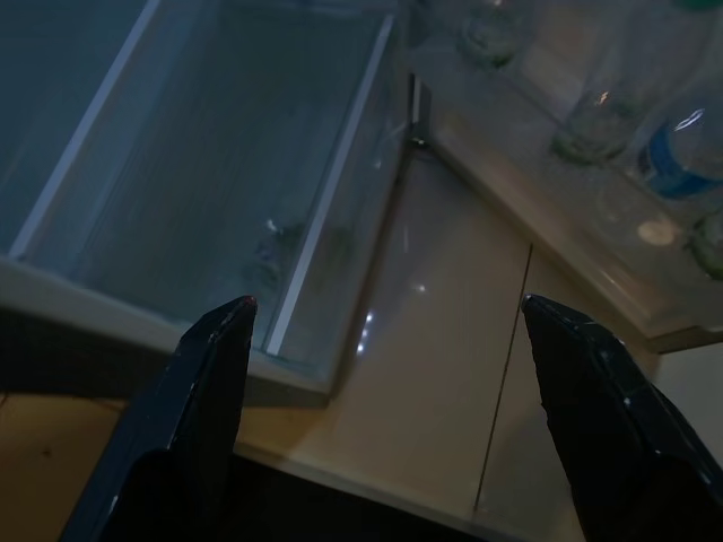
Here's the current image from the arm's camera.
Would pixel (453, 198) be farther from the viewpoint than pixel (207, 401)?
yes
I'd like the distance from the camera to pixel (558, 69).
roughly 0.41 meters
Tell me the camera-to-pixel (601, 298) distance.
roughly 0.78 meters
